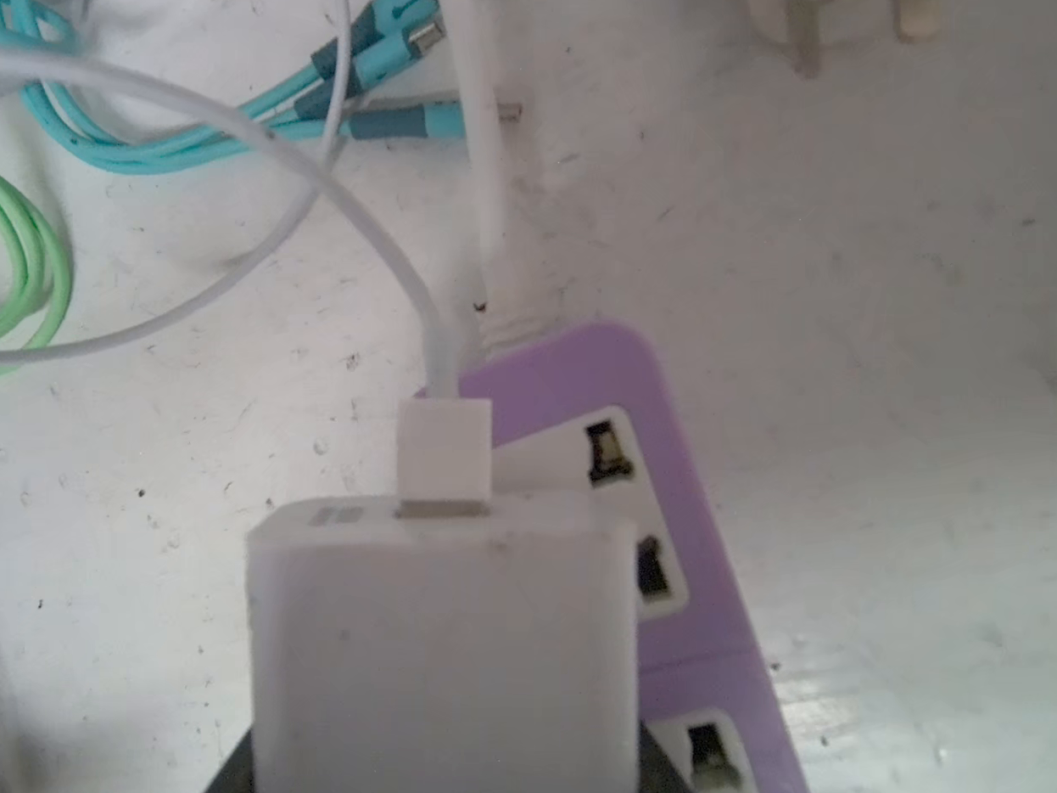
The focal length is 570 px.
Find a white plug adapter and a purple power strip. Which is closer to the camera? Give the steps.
White plug adapter: at (438, 637), depth ≈ 6.8 cm
Purple power strip: at (596, 368), depth ≈ 9.8 cm
Compare the depths: 6.8 < 9.8
Closer: white plug adapter
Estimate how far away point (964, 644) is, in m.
0.11
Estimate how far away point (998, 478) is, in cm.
10.9
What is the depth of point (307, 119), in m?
0.14
